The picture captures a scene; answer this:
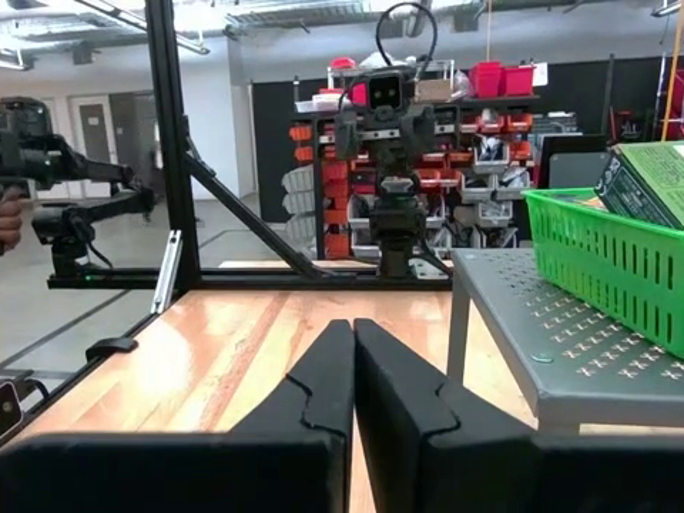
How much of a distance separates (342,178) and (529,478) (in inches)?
106.93

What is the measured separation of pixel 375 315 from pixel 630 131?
3878 millimetres

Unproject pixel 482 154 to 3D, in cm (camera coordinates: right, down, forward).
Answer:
(63.5, -46.5, 216.3)

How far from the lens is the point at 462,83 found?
7.002 ft

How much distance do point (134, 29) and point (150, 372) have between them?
15.972ft

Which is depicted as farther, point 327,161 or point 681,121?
point 681,121

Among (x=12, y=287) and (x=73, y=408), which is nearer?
(x=73, y=408)

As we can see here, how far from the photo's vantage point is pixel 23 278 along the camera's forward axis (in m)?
3.664

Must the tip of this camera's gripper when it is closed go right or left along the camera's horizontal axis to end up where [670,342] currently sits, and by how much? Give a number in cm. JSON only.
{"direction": "right", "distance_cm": 13.8}

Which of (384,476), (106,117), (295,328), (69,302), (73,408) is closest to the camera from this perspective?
(384,476)

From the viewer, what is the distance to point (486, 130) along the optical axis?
7.016 ft

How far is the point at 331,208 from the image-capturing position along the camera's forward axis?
278.7cm

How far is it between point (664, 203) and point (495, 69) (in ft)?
7.017

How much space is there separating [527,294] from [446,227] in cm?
212.7

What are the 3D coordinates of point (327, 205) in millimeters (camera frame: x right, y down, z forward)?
(-97, -305, 2792)

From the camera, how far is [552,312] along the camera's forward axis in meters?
0.259

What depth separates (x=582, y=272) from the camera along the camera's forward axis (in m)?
0.263

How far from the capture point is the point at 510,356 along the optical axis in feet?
0.735

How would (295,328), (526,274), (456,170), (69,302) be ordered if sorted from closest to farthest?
(526,274) < (295,328) < (456,170) < (69,302)

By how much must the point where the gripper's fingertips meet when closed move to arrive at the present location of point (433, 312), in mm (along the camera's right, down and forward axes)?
(127, 61, 559)

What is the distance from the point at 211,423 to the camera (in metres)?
0.418

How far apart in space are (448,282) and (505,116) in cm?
163.8

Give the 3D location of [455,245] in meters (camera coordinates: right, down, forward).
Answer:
(0.563, -0.053, 2.375)

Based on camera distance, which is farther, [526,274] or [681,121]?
[681,121]

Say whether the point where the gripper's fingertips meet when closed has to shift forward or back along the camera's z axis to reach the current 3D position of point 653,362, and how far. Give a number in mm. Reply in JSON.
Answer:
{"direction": "forward", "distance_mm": 95}

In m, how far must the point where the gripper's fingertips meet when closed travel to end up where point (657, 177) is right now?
0.176

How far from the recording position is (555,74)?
3.683 m
